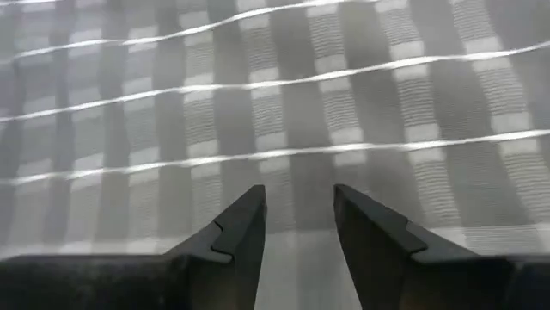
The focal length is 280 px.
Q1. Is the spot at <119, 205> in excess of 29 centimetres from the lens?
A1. No.

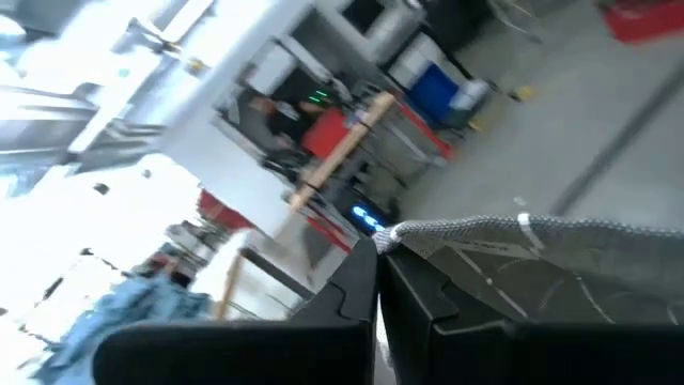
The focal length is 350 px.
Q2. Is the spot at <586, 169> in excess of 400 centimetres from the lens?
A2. No.

